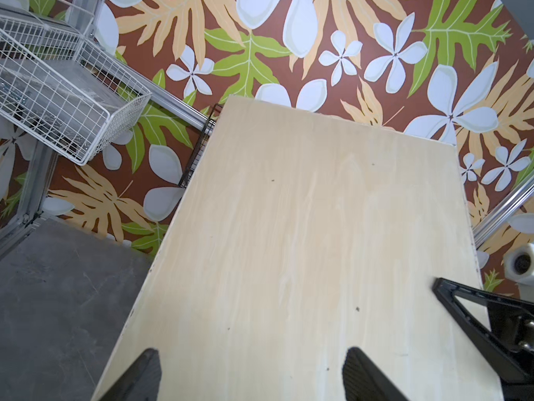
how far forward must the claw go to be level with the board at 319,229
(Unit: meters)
Approximately 0.163 meters

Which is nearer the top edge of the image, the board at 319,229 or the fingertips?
The board at 319,229

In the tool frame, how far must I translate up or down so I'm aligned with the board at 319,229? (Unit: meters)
Down: 0.039 meters

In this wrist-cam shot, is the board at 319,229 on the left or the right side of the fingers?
Right

